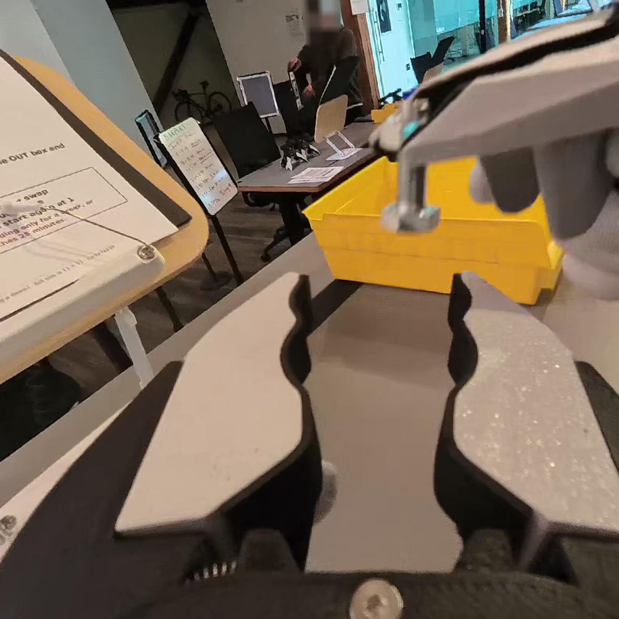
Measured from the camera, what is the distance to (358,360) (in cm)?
43.4

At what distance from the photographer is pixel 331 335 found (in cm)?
48.5

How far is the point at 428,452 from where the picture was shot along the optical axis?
0.318 metres

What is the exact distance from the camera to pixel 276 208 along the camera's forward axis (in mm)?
4610

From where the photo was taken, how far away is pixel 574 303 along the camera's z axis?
406 millimetres

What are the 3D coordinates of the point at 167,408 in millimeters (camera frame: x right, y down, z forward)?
(-25, 18, 85)

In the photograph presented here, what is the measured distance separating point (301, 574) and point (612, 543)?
43 mm

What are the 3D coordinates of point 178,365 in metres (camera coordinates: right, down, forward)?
(-0.026, 0.012, 0.095)

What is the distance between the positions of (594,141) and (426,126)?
0.053m

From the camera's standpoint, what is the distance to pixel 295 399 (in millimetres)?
83

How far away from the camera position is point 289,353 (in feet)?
0.317

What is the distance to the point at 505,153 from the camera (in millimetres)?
153

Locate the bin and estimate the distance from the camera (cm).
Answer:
[437, 244], 43.7 cm
